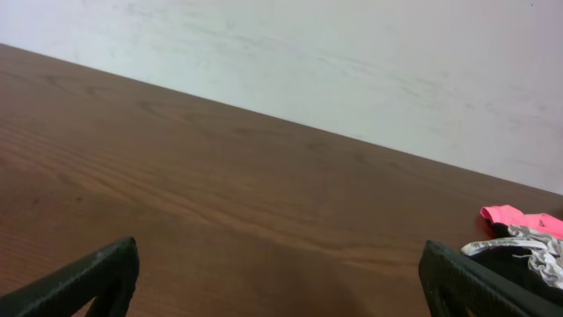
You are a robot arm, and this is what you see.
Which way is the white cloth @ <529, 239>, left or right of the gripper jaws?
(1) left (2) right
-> (2) right
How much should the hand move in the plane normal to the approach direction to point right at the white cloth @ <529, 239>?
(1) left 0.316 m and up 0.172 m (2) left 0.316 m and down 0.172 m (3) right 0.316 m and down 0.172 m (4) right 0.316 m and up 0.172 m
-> (3) right 0.316 m and down 0.172 m
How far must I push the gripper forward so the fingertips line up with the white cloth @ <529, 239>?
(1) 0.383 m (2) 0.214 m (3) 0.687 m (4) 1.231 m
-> (2) 0.214 m
